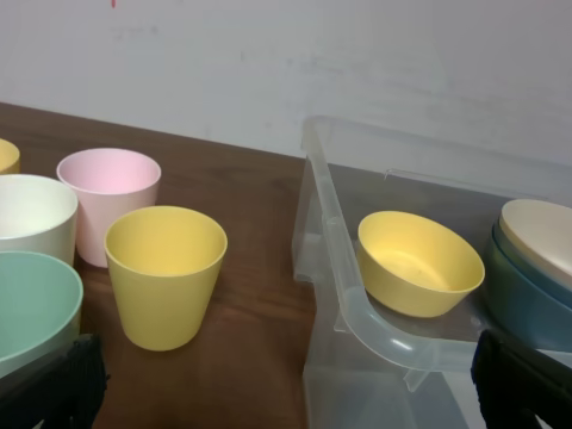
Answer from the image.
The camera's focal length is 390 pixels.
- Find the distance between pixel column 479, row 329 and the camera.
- 0.362 m
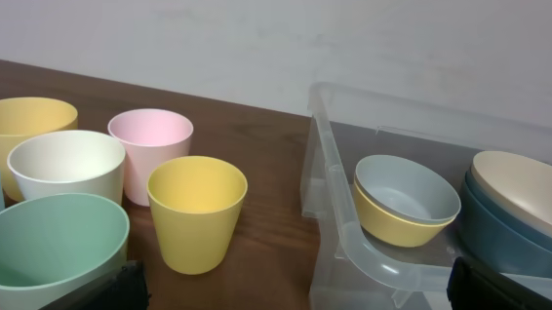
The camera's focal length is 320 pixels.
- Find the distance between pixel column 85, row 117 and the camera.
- 0.477 m
